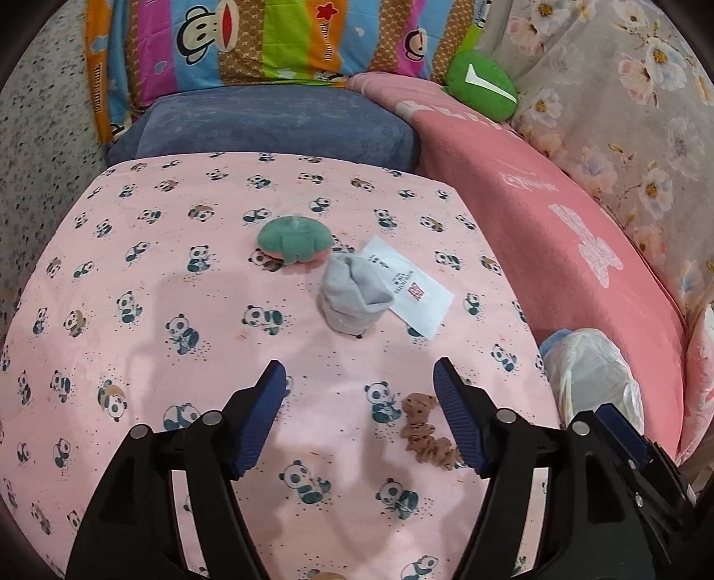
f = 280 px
**Reading the photo right to left like a line of Arabic text, do you come to the green cushion seen at (474, 79) after or before the photo's centre?**
before

**Which side of the green cushion seen at (474, 79) would you tap to send it away from the middle of the picture, right or left?**
left

